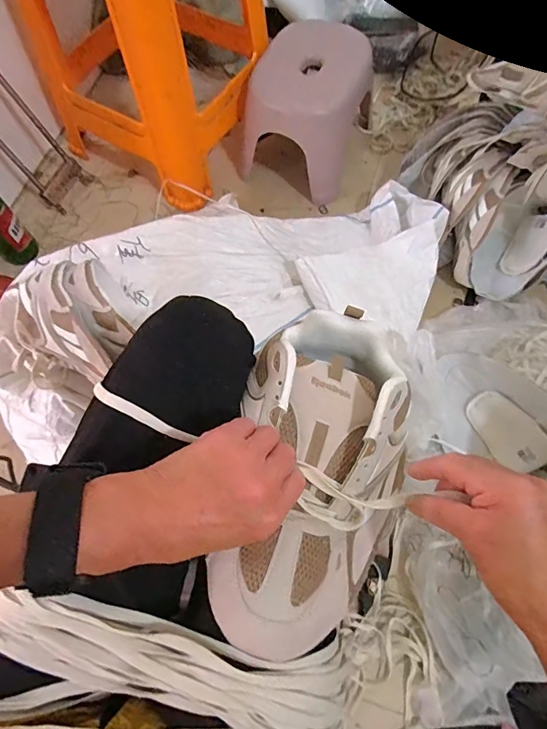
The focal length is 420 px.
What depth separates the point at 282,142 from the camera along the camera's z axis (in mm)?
834

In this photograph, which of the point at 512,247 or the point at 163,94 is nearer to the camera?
the point at 163,94

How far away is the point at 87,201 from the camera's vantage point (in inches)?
35.50

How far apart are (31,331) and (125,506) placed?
0.440 m

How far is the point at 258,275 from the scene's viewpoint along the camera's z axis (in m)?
0.745

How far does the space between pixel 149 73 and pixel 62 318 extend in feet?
1.470

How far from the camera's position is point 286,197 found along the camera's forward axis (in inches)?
35.03

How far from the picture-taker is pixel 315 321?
0.376 metres

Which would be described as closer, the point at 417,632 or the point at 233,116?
the point at 417,632

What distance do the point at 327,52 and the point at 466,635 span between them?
999mm

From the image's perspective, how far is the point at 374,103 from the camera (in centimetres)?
100.8

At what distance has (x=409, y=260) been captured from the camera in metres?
0.776

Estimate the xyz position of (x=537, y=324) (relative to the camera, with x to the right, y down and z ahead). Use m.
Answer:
(0.447, -0.068, 0.713)

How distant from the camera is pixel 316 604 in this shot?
0.293 m

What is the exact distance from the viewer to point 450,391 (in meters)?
0.700

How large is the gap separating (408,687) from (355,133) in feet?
3.378

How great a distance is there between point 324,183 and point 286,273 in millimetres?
241

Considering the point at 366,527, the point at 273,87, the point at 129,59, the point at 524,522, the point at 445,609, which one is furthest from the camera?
the point at 273,87

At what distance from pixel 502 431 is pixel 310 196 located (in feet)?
1.883

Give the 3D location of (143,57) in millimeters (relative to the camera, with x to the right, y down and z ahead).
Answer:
(-207, -489, 672)

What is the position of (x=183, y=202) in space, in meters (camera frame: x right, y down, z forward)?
(-0.192, -0.347, 0.904)

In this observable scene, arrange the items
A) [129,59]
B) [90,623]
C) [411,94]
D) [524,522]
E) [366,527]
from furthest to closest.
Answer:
1. [411,94]
2. [129,59]
3. [366,527]
4. [90,623]
5. [524,522]
